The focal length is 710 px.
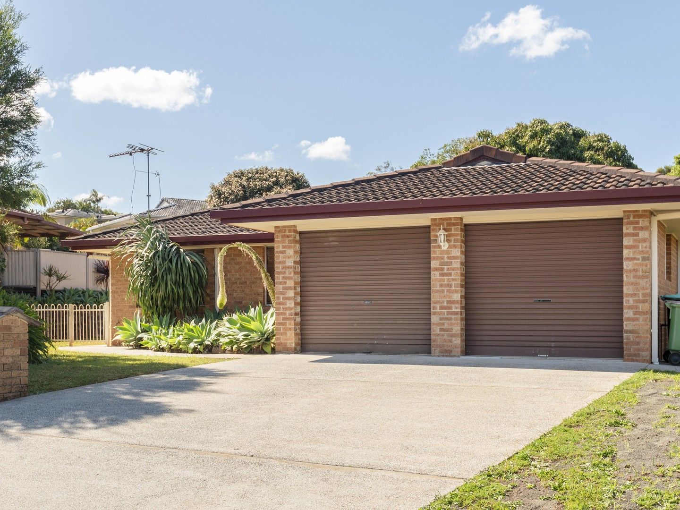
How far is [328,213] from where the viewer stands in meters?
14.0

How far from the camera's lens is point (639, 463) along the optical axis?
5340mm

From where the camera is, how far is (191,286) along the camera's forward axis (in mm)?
18094

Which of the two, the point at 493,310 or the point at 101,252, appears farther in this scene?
the point at 101,252

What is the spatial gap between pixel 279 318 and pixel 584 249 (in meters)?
6.44

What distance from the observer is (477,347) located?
1407 cm

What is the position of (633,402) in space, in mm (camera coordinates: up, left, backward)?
(-1640, -3268, -7852)

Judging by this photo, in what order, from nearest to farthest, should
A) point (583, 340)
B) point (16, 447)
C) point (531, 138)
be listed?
point (16, 447) → point (583, 340) → point (531, 138)

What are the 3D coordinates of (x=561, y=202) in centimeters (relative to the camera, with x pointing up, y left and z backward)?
(91, -383, -1222)

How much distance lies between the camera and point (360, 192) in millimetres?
14922

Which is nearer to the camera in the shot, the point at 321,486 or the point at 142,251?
the point at 321,486

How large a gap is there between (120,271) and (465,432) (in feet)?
49.9

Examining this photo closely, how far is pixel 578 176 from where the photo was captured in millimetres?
13312

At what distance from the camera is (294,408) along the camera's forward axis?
8375 mm

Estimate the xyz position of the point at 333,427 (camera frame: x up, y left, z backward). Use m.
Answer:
(-1.77, 0.07, -7.25)

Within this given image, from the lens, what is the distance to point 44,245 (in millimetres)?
34750

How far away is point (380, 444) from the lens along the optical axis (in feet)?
21.2

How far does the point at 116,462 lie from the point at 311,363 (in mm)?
7194

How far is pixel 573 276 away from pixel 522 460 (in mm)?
8280

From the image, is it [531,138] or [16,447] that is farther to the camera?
[531,138]

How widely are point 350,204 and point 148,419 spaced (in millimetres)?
6893

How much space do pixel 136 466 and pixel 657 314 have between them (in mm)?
10280

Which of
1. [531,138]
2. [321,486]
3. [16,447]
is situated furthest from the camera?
[531,138]
